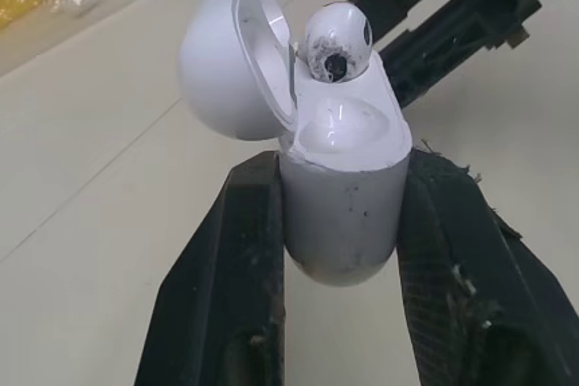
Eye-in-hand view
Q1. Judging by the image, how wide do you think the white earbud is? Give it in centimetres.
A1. 1.1 cm

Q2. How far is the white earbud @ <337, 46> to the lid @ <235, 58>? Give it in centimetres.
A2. 2.0 cm

